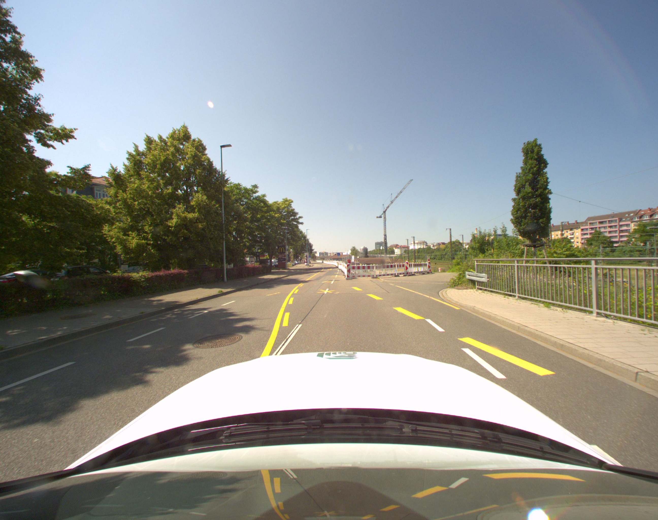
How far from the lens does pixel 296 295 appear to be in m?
10.8

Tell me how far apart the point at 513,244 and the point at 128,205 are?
94.7 ft

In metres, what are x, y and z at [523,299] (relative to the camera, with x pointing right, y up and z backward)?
(6.08, -1.29, -7.87)

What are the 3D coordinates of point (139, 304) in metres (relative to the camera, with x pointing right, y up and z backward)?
(-7.26, -1.70, -9.19)

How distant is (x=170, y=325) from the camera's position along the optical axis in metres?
6.31

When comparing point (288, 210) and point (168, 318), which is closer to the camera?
point (168, 318)

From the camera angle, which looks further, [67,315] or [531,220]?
[531,220]

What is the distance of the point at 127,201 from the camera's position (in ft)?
48.3

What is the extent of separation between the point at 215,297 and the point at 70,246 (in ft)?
17.7

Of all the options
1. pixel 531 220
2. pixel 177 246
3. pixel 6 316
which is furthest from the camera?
pixel 177 246

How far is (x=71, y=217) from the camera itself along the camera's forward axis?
8.77m

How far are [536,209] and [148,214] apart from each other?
885 inches

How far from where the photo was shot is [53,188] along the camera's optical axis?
7.94m

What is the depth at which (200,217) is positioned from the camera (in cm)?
1521

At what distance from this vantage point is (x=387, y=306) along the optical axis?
7.61 m

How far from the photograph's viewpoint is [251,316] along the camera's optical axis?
6.89m

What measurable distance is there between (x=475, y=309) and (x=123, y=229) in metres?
19.3

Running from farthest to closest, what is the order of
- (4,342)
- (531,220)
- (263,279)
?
(263,279) > (531,220) > (4,342)

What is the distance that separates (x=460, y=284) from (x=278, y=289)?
9336mm

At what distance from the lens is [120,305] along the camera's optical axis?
29.1 feet

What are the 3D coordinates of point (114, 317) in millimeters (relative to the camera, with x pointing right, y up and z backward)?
(-6100, -1620, -6860)

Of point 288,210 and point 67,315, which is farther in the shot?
point 288,210

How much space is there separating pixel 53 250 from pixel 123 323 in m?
4.81
